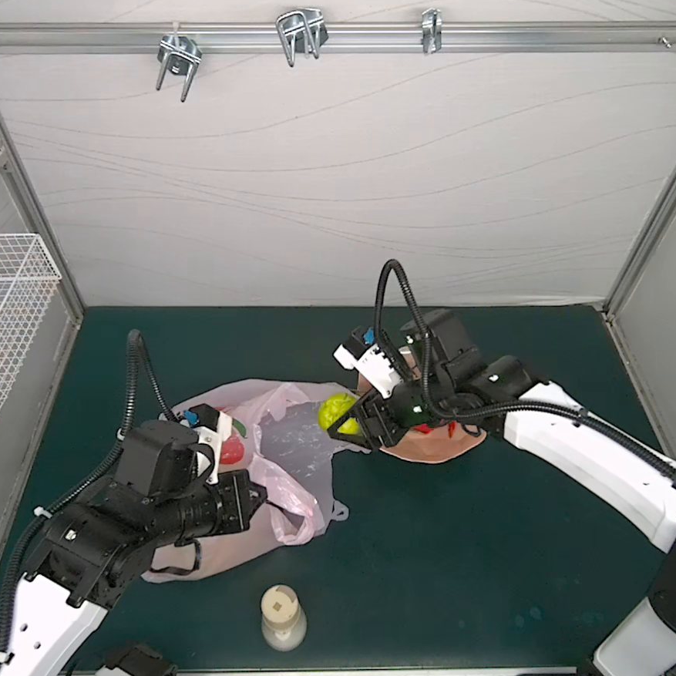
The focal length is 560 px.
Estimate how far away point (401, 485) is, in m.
0.959
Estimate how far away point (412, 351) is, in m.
0.650
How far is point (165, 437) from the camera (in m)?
0.532
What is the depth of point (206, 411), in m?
0.647
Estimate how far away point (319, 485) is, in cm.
96.4
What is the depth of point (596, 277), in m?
1.227
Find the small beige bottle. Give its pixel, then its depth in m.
(284, 627), 0.746 m
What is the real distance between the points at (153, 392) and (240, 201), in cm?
55.5
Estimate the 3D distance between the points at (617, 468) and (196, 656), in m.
0.623
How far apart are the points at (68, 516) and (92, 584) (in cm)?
6.7
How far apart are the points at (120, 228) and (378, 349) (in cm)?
65.7
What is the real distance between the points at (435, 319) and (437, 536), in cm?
43.9
